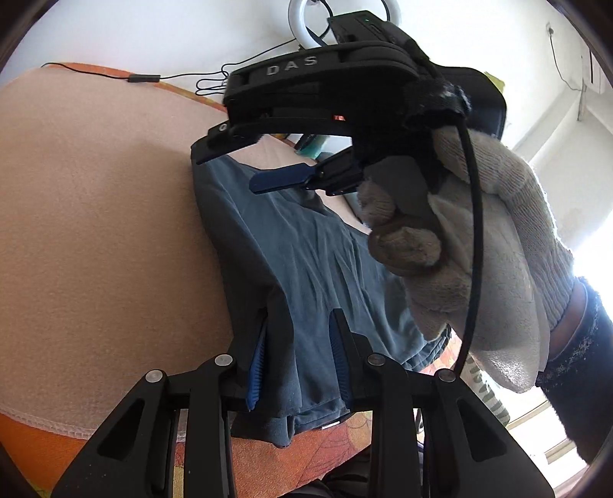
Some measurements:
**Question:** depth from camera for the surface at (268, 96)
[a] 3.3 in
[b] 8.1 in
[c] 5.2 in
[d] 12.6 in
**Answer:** [a]

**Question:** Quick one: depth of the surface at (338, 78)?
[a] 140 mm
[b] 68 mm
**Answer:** [b]

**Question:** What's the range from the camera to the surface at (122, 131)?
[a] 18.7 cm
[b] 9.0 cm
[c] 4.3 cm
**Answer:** [a]

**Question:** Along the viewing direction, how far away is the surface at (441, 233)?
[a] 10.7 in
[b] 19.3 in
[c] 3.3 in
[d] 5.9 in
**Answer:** [c]

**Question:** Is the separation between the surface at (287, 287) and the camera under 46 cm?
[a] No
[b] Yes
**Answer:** [b]

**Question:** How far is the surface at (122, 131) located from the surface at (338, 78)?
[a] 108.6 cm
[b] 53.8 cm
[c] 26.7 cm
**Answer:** [c]

